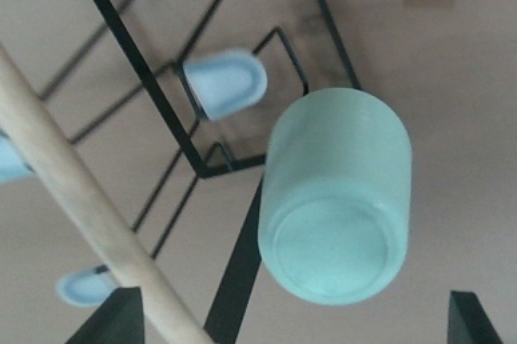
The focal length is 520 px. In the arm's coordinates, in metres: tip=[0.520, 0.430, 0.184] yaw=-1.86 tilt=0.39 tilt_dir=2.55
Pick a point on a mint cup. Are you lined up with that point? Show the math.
Mint cup: pixel (337, 196)
Spot straight below the gripper: (316, 227)
Gap right in the picture ≈ 0.008 m
Gap up in the picture ≈ 0.013 m
Picture right, in the arm's axes = (cos(yaw), sin(yaw)) = (cos(-1.86), sin(-1.86)) = (-0.285, -0.958)
Picture up, in the arm's axes = (-sin(yaw), cos(yaw)) = (0.958, -0.285)
Move = gap right * picture right + gap up * picture up = 0.008 * (-0.285, -0.958) + 0.013 * (0.958, -0.285) = (0.010, -0.011) m
New position = tip + move = (0.520, 0.430) + (0.010, -0.011) = (0.530, 0.419) m
Distance to move = sqrt(0.010^2 + (-0.011)^2) = 0.015 m
Lined up (within 0.02 m)? 0.015 < 0.02, so yes
